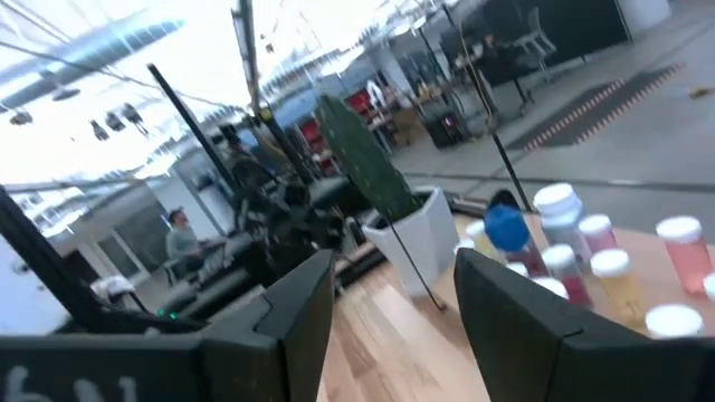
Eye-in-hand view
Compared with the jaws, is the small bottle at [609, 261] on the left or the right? Right
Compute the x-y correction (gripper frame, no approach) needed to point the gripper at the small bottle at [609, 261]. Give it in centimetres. 18.7 cm right, 9.0 cm down
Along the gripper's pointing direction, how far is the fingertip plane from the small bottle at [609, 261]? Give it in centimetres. 15.7 cm
